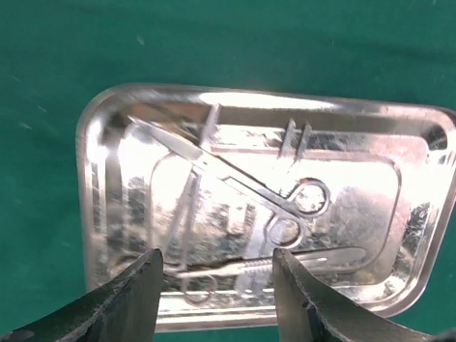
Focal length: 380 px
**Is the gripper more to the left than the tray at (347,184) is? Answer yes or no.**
Yes

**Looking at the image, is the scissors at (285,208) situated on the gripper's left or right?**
Right, that's it.

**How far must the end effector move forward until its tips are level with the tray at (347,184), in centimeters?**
9.1 centimeters forward.

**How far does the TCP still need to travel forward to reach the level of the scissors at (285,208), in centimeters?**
Roughly 7.8 centimeters.

